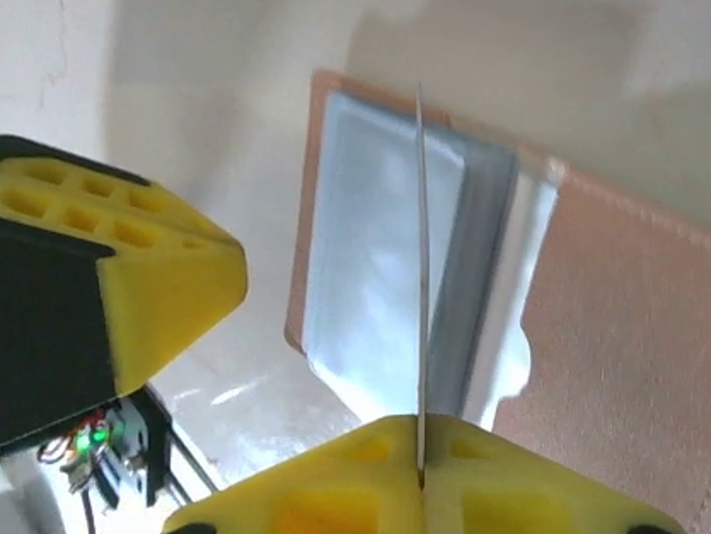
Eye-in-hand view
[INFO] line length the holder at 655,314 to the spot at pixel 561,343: 25 millimeters
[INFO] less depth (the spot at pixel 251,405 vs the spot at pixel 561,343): the spot at pixel 561,343
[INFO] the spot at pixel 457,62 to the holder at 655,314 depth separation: 32 millimeters
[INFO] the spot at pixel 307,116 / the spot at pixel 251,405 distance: 140 millimeters
